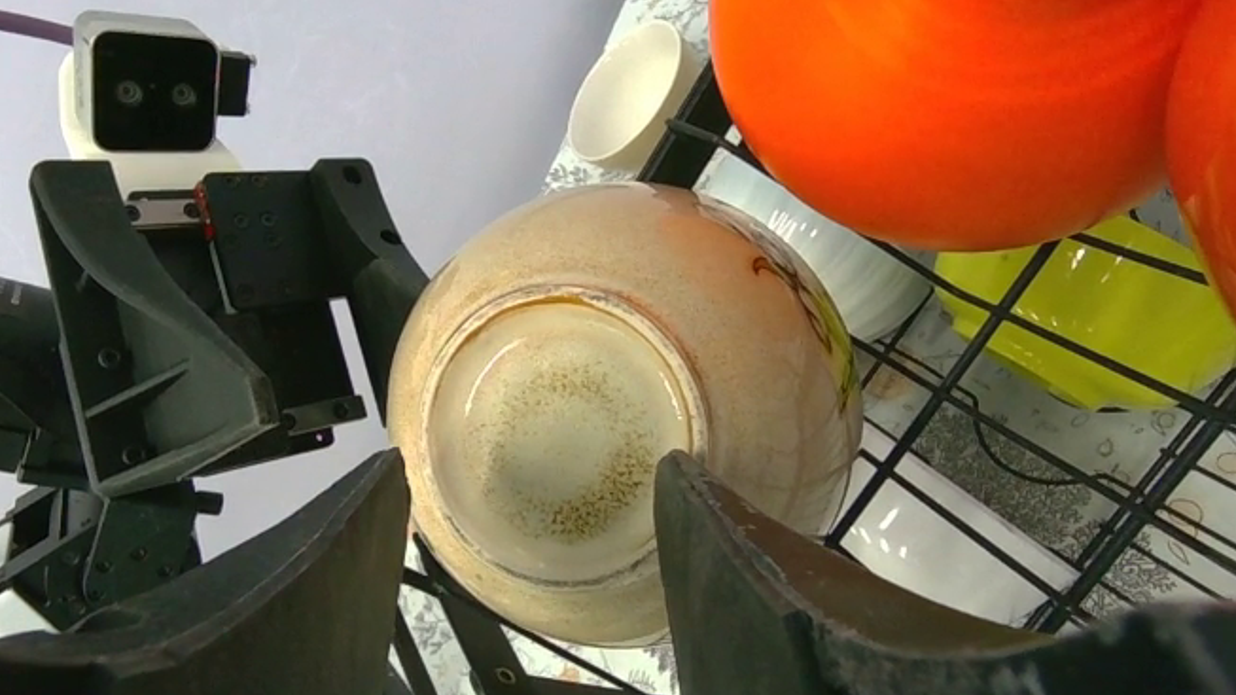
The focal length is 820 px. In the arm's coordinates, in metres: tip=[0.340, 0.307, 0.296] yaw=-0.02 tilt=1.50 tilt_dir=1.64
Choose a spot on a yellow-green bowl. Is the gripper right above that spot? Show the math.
Yellow-green bowl: at (1113, 303)
Where the gripper would land: (579, 484)
Gap right in the picture ≈ 0.065 m
Gap up in the picture ≈ 0.093 m
Picture right, in the arm's axes = (cos(yaw), sin(yaw)) = (cos(-0.02), sin(-0.02)) = (1.000, -0.020)
Picture up, in the arm's axes = (-sin(yaw), cos(yaw)) = (0.020, 1.000)
Move = gap right × picture right + gap up × picture up = 0.065 × (1.000, -0.020) + 0.093 × (0.020, 1.000) = (0.067, 0.092) m
Goal = tip + move = (0.340, 0.307) + (0.067, 0.092) = (0.407, 0.399) m
Distance to move = √(0.067² + 0.092²) = 0.114 m
Lined up (within 0.02 m)? 0.114 ≥ 0.02, so no
